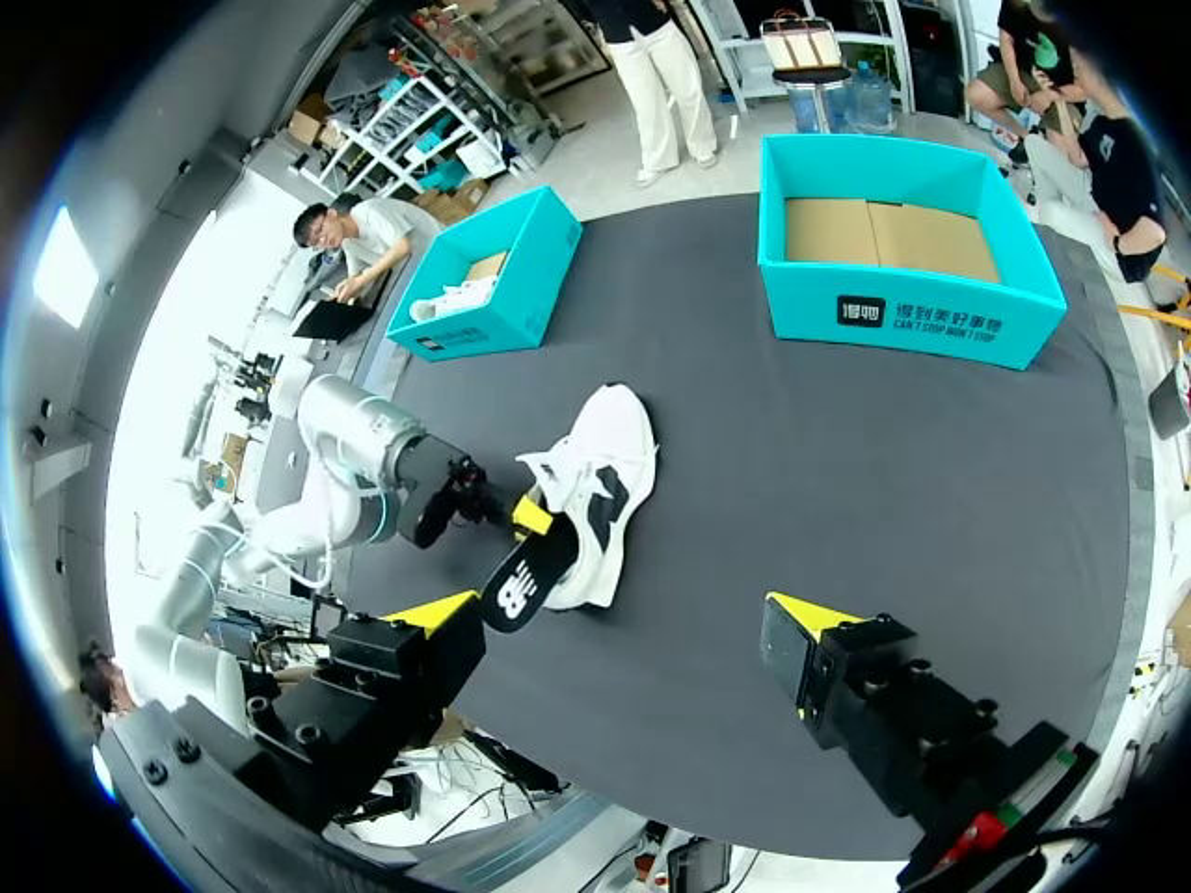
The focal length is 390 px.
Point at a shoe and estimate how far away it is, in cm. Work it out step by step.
Location: (613, 456)
Edges: (579, 412), (614, 593)
Size in the image = sqrt((614 - 579)^2 + (593 - 412)^2) = 184 px
True size ≈ 23.5 cm
Distance = focal length * true size / size in the image = 390 * 23.5 / 184 = 49.8 cm
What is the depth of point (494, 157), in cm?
253.5
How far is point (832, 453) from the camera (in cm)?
39.9
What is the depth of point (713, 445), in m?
0.467
